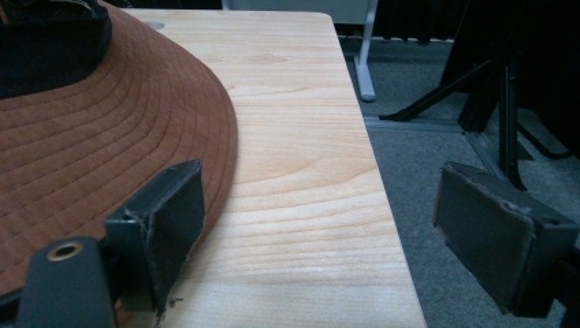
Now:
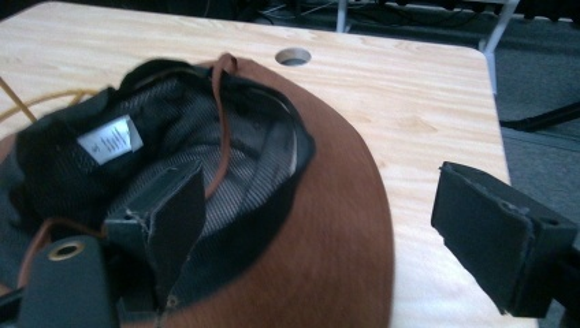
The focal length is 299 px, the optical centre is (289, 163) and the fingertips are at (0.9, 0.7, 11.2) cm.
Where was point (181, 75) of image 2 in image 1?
out of view
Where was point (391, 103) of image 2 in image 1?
[244, 47]
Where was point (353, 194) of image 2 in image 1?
[191, 103]
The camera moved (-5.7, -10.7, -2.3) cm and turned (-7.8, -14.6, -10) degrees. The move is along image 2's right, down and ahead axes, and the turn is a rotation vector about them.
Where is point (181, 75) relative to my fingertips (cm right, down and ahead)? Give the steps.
Match in image 1: out of view, so can't triangulate
Estimated depth ≈ 25.3 cm
Right of the camera = (x - centre x) × depth / focal length = (181 - 289) × 25.3 / 299 = -9.1 cm
Down from the camera = (y - centre y) × depth / focal length = (75 - 163) × 25.3 / 299 = -7.4 cm
Offset = (right, down, depth) - fingertips = (-9.1, -7.4, 25.3) - (0.9, 0.7, 11.2) = (-10.0, -8.1, 14.1) cm
Is that point where the fingertips would close? no
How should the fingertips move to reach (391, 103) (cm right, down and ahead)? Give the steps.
Match in image 1: (244, 47)
Lens distortion: small
Corrected for the turn = (244, 47) rotated by (7.8, 14.6, 10) degrees = (346, -3)
Parallax in y = -3 - 103 = -106 px
Pixels from centre = -3 - 163 = -166 px
Depth = (focal length × move down - pixels from centre × move ahead) / parallax = (299 × (-10.7) - (-166) × (-2.3)) / (-106) = (-3199.3 - 381.8) / (-106) = -3581.1 / (-106) = 33.8 cm
Right of the camera ≈ 11.7 cm
Down from the camera ≈ -6.9 cm
Offset = (right, down, depth) - fingertips = (11.7, -6.9, 33.8) - (0.9, 0.7, 11.2) = (10.8, -7.6, 22.6) cm
Is that point where the fingertips would close? no
